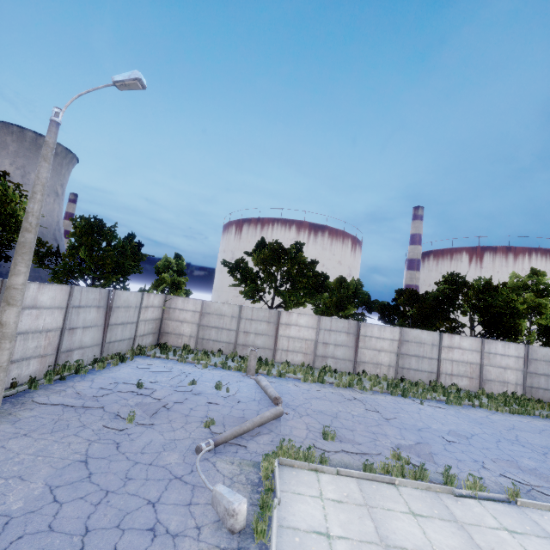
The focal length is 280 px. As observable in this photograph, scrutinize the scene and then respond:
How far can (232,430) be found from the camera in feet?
26.8

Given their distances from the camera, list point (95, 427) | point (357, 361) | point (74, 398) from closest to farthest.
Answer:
point (95, 427) → point (74, 398) → point (357, 361)

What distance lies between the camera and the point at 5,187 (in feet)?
42.9

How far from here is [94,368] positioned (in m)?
13.0

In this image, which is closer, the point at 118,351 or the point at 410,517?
the point at 410,517

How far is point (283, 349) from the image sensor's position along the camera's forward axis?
65.6 feet

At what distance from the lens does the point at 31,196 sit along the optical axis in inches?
306

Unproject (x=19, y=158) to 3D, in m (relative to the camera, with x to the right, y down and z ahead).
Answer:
(-73.04, -33.27, 78.56)

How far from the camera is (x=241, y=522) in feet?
15.7

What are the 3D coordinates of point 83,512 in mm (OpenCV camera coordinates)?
(-3425, 4256, 4926)

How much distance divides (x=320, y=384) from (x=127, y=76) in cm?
1576

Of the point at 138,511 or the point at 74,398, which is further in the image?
the point at 74,398

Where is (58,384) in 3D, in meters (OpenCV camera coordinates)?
(-8.29, 4.18, 10.50)

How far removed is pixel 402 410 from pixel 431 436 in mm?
2595

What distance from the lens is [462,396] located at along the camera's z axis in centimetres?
1612

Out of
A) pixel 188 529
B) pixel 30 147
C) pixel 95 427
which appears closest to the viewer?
pixel 188 529

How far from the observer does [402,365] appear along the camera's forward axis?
1950 cm

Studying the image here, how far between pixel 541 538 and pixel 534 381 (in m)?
18.0

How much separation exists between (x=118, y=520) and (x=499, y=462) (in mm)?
11041

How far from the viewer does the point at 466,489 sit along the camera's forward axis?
7.11m

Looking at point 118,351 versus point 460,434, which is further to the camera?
point 118,351

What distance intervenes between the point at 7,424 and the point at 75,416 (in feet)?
4.89

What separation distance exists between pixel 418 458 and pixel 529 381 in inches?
661
